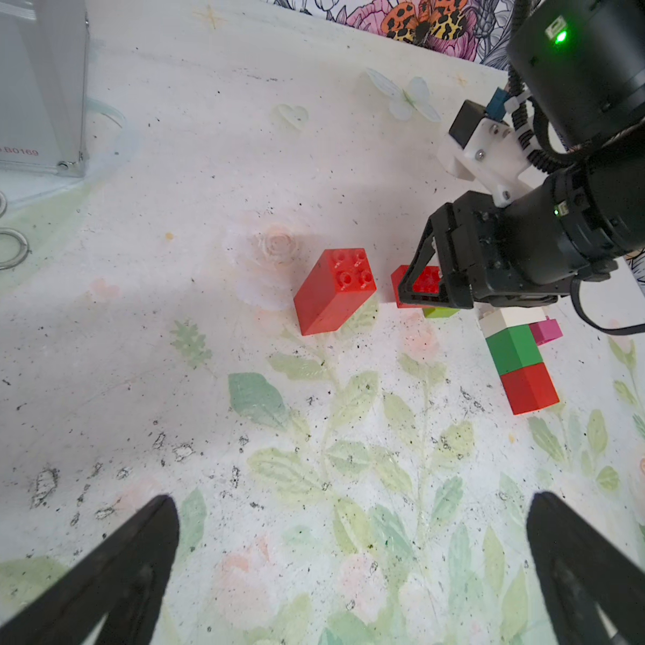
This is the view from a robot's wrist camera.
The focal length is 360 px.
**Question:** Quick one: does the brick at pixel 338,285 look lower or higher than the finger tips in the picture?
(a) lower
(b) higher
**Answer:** b

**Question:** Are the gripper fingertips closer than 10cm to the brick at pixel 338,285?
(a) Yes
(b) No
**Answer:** b

